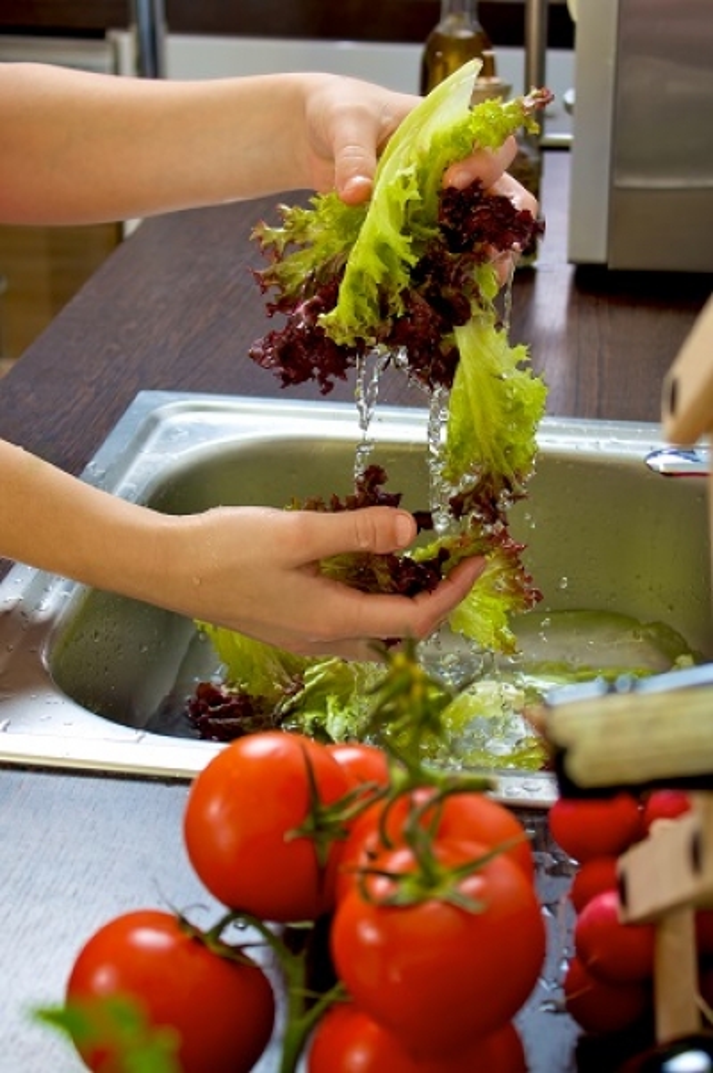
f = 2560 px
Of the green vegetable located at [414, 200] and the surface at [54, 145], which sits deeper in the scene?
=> The surface at [54, 145]
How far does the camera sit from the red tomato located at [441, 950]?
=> Approx. 3.0 ft
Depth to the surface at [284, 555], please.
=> Approx. 4.1 ft
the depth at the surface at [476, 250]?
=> Approx. 4.1 ft
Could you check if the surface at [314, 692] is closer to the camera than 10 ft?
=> Yes
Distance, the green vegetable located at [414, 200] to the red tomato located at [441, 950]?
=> Approx. 1.5 ft
